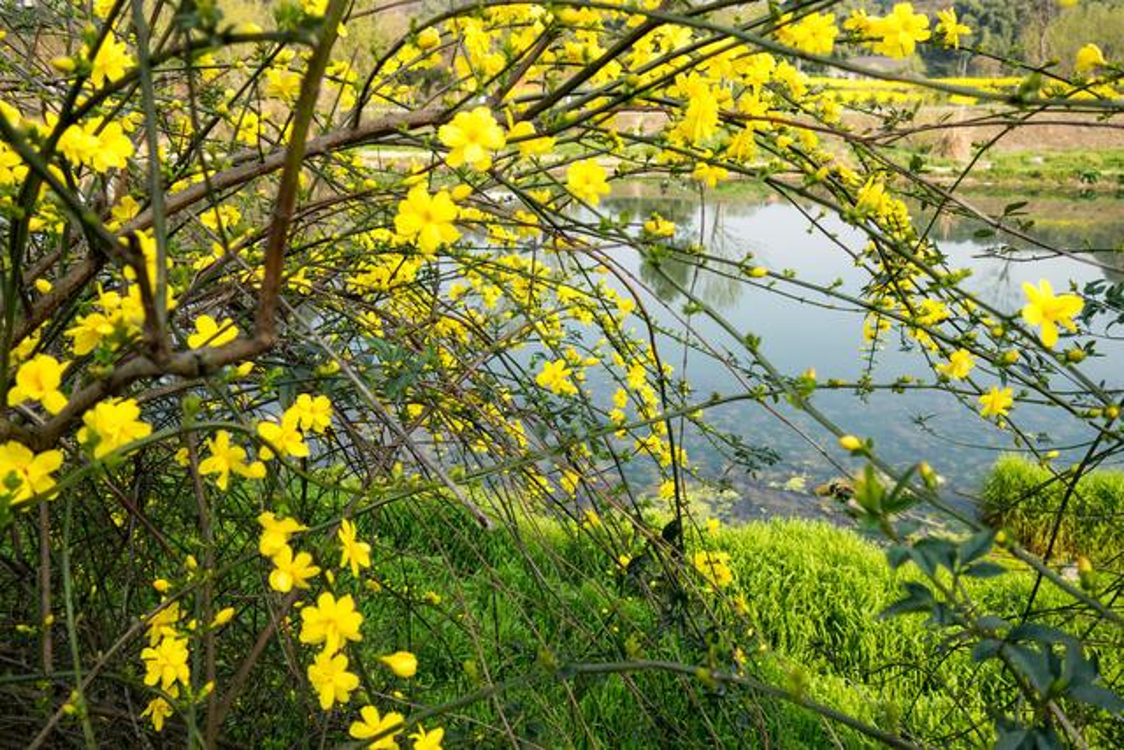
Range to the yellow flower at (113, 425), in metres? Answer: 0.711 metres
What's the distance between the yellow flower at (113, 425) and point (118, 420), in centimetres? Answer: 0.4 centimetres
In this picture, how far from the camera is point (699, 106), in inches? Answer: 31.9 inches
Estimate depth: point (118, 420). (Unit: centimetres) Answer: 71.2 centimetres
